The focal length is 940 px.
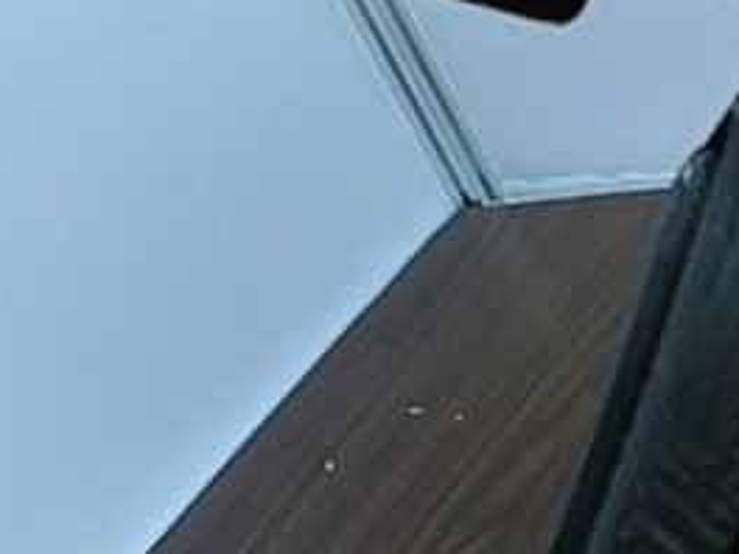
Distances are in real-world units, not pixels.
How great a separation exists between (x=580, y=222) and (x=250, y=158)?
23.3cm

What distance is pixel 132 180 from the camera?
1.966ft

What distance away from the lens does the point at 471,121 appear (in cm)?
76.0

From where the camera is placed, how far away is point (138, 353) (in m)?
0.594

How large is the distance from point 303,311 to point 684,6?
33.9cm

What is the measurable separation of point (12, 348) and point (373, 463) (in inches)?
8.95

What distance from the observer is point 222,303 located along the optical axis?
0.639 metres

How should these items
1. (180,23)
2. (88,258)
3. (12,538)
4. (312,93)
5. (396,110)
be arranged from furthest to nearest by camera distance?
(396,110) → (312,93) → (180,23) → (88,258) → (12,538)

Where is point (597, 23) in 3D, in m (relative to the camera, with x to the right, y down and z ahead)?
(0.155, -0.178, 0.627)

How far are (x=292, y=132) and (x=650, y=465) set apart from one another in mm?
631

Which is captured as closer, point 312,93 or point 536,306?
point 536,306

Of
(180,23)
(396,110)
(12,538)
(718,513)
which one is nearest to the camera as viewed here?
(718,513)

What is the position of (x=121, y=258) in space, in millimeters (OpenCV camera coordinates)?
(-159, -13, 592)

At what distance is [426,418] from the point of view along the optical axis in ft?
1.694

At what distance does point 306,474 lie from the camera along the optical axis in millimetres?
532

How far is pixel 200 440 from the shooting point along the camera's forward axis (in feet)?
2.023

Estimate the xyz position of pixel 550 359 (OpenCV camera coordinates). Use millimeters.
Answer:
(97, 45, 501)

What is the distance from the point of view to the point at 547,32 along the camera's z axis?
661 millimetres

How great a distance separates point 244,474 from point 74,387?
119mm

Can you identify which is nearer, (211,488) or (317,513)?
(317,513)

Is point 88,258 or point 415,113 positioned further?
point 415,113

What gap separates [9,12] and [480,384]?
36.6cm

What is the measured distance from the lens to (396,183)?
748 millimetres
